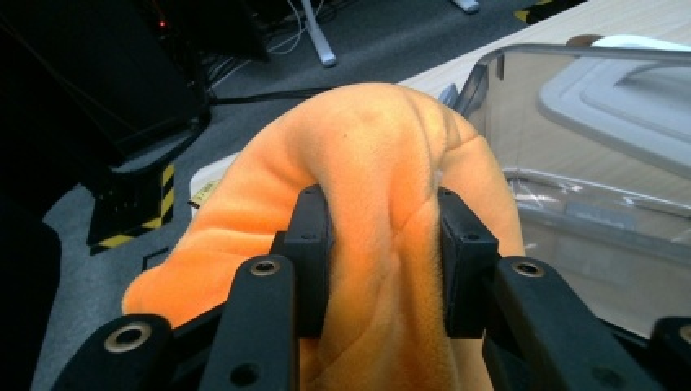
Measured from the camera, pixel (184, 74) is 1708 millimetres away.
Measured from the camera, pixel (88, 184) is 1319 millimetres away.
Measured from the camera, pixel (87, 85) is 1323 millimetres away.
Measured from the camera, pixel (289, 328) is 56 millimetres away.
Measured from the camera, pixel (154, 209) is 1391 millimetres away.
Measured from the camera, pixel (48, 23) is 1158 millimetres away.
